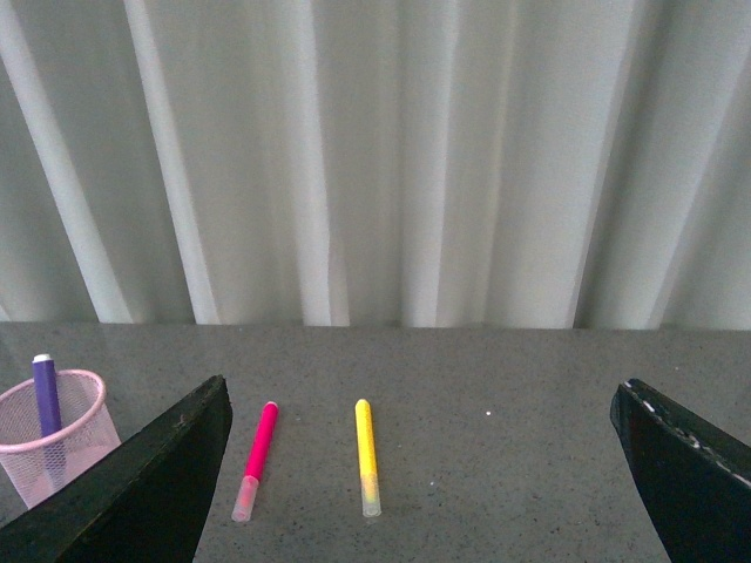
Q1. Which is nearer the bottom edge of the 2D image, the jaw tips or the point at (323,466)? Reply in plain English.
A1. The point at (323,466) is closer to the bottom edge than the jaw tips.

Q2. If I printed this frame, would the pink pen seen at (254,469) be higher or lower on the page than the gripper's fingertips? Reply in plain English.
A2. In the frame, the pink pen seen at (254,469) appears lower than the gripper's fingertips.

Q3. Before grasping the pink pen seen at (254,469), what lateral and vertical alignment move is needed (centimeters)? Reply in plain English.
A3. It needs 12.0 cm left and 28.7 cm down.

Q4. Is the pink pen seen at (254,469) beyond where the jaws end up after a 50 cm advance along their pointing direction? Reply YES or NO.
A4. NO.

